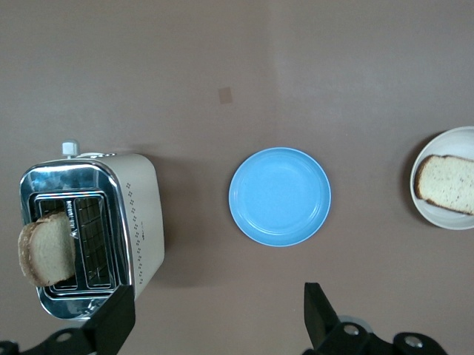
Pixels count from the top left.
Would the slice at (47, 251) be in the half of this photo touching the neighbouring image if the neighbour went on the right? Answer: No
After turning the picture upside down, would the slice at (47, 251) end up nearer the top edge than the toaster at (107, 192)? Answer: Yes
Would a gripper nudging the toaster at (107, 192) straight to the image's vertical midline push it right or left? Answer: Right
